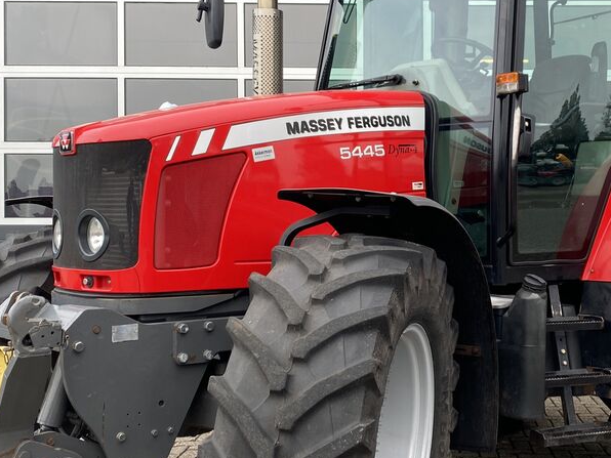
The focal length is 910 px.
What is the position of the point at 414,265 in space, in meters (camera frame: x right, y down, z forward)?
(0.32, 0.11, 2.61)

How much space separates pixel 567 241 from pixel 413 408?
46.2 inches

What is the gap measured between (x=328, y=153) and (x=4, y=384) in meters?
1.24

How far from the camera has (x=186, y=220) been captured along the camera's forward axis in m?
2.93

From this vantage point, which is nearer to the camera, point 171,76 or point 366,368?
point 366,368

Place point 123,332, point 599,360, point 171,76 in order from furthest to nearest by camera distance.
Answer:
point 171,76 → point 599,360 → point 123,332

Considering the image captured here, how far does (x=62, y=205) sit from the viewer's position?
10.6 feet

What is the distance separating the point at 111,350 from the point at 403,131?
1302 mm

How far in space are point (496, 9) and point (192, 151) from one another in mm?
1296

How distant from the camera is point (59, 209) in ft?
10.7

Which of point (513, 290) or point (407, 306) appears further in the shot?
point (513, 290)

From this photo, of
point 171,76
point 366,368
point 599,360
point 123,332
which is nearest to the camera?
point 366,368

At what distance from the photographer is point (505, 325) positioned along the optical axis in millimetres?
3189

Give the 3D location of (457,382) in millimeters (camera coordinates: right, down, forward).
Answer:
(524, 529, 3073)

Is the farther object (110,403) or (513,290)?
(513,290)

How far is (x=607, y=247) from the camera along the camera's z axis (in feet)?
11.7

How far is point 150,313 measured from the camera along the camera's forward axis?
2894 mm

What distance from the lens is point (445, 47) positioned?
3.51m

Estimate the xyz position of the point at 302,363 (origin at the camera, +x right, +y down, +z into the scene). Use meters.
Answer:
(0.00, 0.34, 2.33)

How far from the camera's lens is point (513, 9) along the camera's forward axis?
3347 millimetres

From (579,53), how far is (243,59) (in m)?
3.66

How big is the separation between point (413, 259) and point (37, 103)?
507 cm

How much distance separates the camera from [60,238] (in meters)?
3.23
